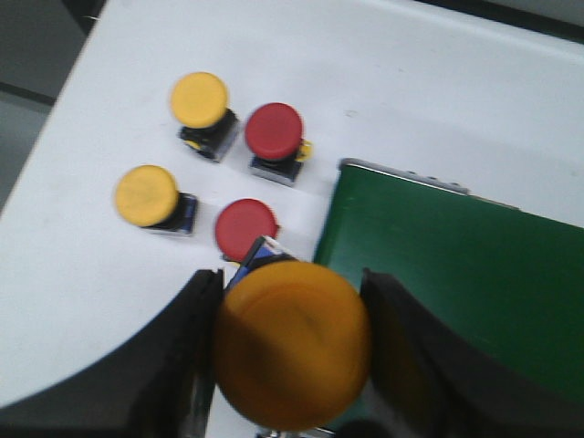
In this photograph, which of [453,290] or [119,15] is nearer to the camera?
[453,290]

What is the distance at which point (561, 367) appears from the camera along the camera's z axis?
25.4 centimetres

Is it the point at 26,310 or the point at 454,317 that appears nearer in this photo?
the point at 454,317

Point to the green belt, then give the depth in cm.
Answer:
(456, 275), 26.6 cm

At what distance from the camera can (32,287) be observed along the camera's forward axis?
0.331 metres

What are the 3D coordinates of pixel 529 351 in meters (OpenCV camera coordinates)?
(0.134, 0.087, 0.256)

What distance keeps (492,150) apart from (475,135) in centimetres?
1.7

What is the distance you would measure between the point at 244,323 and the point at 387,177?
0.196m

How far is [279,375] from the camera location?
0.324 feet

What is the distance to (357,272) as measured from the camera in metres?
0.266

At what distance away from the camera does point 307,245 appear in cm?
33.9

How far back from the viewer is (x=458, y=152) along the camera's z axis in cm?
35.7

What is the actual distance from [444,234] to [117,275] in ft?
0.766

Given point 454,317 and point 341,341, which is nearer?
point 341,341

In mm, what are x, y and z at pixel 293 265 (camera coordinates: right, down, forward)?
(0, 16, 107)

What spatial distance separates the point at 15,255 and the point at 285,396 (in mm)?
315

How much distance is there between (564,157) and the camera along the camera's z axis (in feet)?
1.167

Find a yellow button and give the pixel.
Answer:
(292, 342)

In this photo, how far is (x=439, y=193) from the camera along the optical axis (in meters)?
0.277
